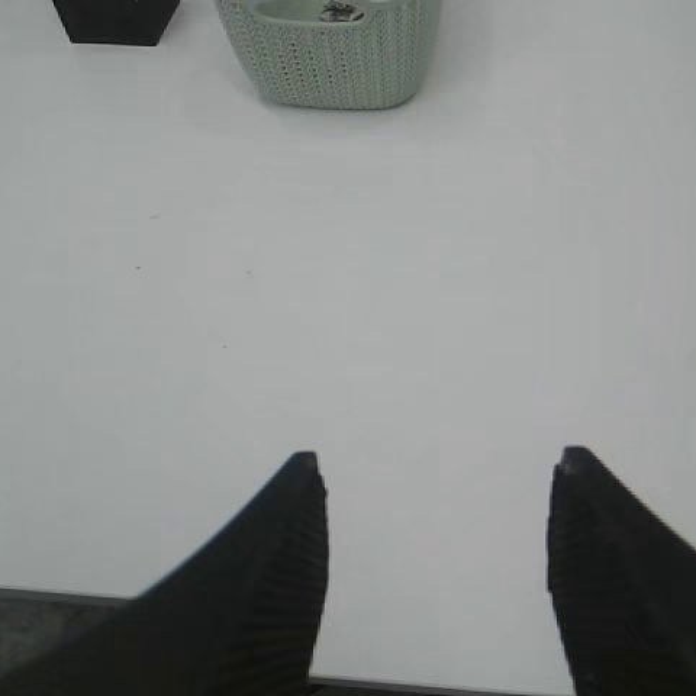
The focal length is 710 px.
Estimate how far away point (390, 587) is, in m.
0.322
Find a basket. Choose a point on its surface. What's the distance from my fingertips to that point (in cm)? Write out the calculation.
Where the fingertips would meet: pixel (435, 470), depth ~ 12.1 cm
Basket: pixel (331, 65), depth ~ 48.5 cm
Forward = object depth - fingertip depth = 48.5 - 12.1 = 36.4 cm
Right of the fingertips ~ -7.4 cm
Down from the fingertips ~ -19.8 cm
Straight-line distance = sqrt(forward**2 + right**2 + down**2) = sqrt(36.4**2 + (-7.4)**2 + (-19.8)**2) = 42.1 cm
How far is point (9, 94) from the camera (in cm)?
53.7
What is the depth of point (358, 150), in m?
0.500
